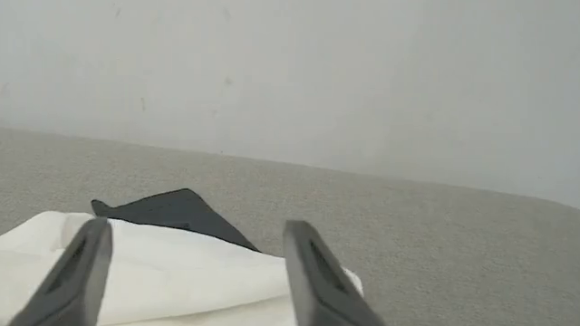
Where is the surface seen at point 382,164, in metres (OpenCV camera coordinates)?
(0.126, 0.003, 0.673)

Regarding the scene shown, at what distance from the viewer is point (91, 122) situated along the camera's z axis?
656 millimetres

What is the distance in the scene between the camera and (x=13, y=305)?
8.88 inches

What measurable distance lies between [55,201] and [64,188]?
0.024m

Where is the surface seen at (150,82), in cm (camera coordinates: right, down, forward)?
(-19.9, -11.5, 62.0)

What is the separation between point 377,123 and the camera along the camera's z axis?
25.28 inches

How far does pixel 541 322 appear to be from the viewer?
13.86 inches

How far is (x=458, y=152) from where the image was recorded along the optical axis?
0.660 m

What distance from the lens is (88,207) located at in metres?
0.366

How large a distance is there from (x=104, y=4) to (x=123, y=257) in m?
0.430

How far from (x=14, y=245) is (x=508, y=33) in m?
0.569

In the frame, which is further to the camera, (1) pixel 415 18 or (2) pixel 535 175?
(2) pixel 535 175

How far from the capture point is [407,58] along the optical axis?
59.5 cm

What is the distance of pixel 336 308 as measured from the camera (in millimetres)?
84

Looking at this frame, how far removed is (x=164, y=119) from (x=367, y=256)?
39.3 centimetres

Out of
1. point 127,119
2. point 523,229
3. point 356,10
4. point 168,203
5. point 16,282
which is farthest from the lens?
point 127,119

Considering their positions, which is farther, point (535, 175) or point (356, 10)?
point (535, 175)

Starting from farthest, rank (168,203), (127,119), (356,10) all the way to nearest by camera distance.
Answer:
(127,119)
(356,10)
(168,203)

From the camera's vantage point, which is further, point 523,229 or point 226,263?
point 523,229

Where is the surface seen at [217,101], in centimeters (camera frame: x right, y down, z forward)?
(-10.4, -8.7, 63.2)

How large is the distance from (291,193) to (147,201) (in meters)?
0.143

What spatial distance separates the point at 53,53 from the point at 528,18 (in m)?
0.608

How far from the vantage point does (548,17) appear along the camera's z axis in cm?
56.8
